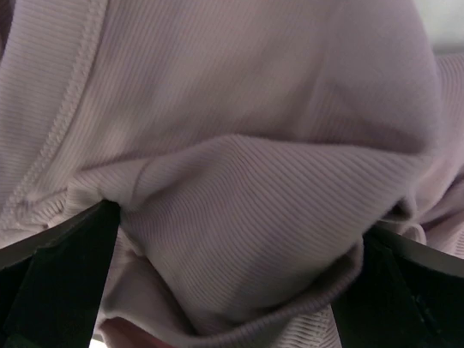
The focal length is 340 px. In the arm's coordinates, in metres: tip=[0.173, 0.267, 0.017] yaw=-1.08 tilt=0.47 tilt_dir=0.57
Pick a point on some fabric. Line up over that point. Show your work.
Fabric: pixel (239, 195)
Where the gripper would land: (213, 206)
Offset right in the image ≈ 0.010 m
Offset up in the image ≈ 0.027 m
Image right, in the arm's axes = (cos(yaw), sin(yaw)) = (cos(-1.08), sin(-1.08)) = (0.471, -0.882)
Image up, in the arm's axes = (-sin(yaw), cos(yaw)) = (0.882, 0.471)
Move = offset right × image right + offset up × image up = 0.010 × (0.471, -0.882) + 0.027 × (0.882, 0.471) = (0.029, 0.004) m
Target = tip + move = (0.173, 0.267) + (0.029, 0.004) = (0.202, 0.271) m
Length of the move = √(0.029² + 0.004²) = 0.029 m
Lined up already (within 0.02 m)? 0.029 ≥ 0.02, so no
